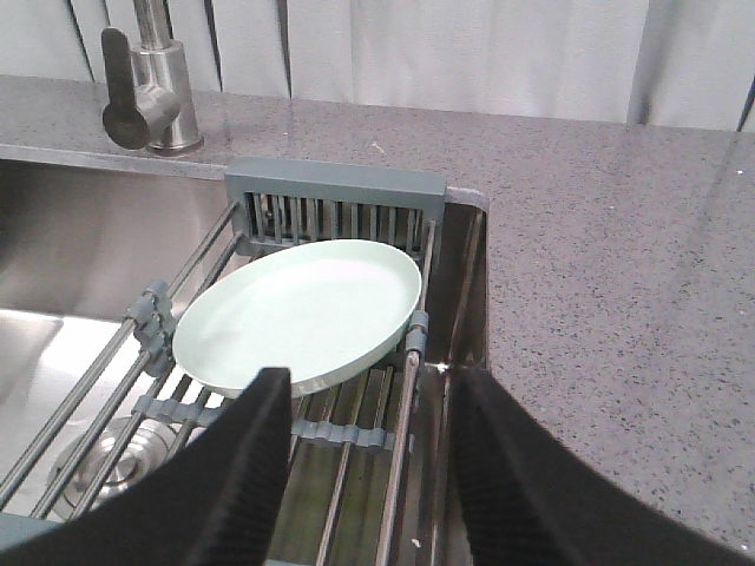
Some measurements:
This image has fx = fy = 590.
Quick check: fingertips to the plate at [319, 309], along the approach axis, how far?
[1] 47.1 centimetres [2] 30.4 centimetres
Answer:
2
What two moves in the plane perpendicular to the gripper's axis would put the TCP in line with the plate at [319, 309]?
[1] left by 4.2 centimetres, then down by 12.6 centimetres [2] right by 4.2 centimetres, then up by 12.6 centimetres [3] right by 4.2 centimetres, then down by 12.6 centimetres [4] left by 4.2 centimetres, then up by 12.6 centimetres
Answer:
1
